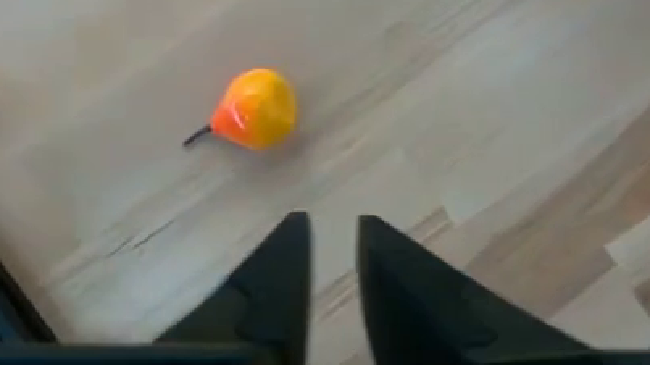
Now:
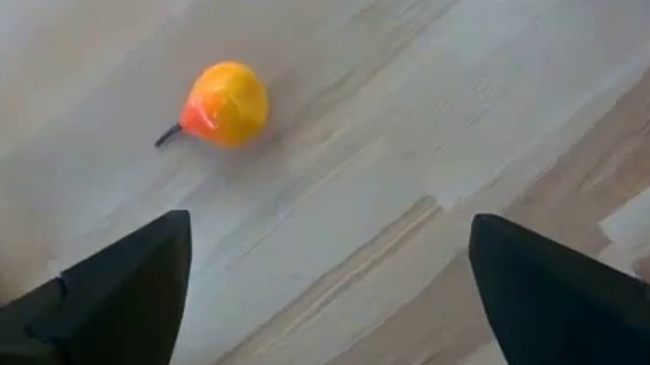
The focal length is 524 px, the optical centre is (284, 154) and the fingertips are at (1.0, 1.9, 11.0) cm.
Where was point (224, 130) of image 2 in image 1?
[254, 133]
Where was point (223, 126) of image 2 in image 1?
[253, 130]
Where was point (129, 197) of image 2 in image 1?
[154, 192]
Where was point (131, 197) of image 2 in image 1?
[156, 192]
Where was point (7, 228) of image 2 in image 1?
[33, 215]
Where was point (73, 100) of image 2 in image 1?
[108, 97]
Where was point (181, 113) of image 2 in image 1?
[212, 115]
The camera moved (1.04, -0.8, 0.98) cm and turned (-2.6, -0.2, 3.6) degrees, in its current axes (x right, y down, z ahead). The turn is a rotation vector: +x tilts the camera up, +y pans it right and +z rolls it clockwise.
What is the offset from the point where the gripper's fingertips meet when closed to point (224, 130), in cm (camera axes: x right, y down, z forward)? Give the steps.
Same point in image 1: (254, 133)
Lens distortion: small
With the camera's turn undone = (254, 133) rotated by (2.6, 0.2, -3.6) degrees = (254, 111)
Shift in x = 254 − 224 = 30 px
Pixels from centre = 254 − 284 = -30 px
Depth = (focal length × move right − pixels from centre × move ahead) ÷ shift = (524 × 1.04 − (-30) × 0.98) ÷ 30 = (544.96 − (-29.4)) ÷ 30 = 574.36 ÷ 30 = 19.1 cm
Right of the camera = (x − centre x) × depth ÷ focal length = (224 − 284) × 19.1 ÷ 524 = -2.2 cm
Down from the camera = (y − centre y) × depth ÷ focal length = (130 − 154) × 19.1 ÷ 524 = -0.9 cm
From the fingertips = (right, down, depth) − fingertips = (-2.2, -0.9, 19.1) − (1.0, 1.9, 11.0) = (-3.2, -2.8, 8.1) cm
Between the fingers? no
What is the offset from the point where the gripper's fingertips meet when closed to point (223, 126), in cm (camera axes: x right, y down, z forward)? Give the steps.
Same point in image 1: (253, 130)
Lens distortion: small
With the camera's turn undone = (253, 130) rotated by (2.6, 0.2, -3.6) degrees = (253, 108)
Shift in x = 253 − 223 = 30 px
Pixels from centre = 253 − 284 = -31 px
Depth = (focal length × move right − pixels from centre × move ahead) ÷ shift = (524 × 1.04 − (-31) × 0.98) ÷ 30 = (544.96 − (-30.38)) ÷ 30 = 575.34 ÷ 30 = 19.2 cm
Right of the camera = (x − centre x) × depth ÷ focal length = (223 − 284) × 19.2 ÷ 524 = -2.2 cm
Down from the camera = (y − centre y) × depth ÷ focal length = (126 − 154) × 19.2 ÷ 524 = -1.0 cm
From the fingertips = (right, down, depth) − fingertips = (-2.2, -1.0, 19.2) − (1.0, 1.9, 11.0) = (-3.2, -2.9, 8.2) cm
Between the fingers? no
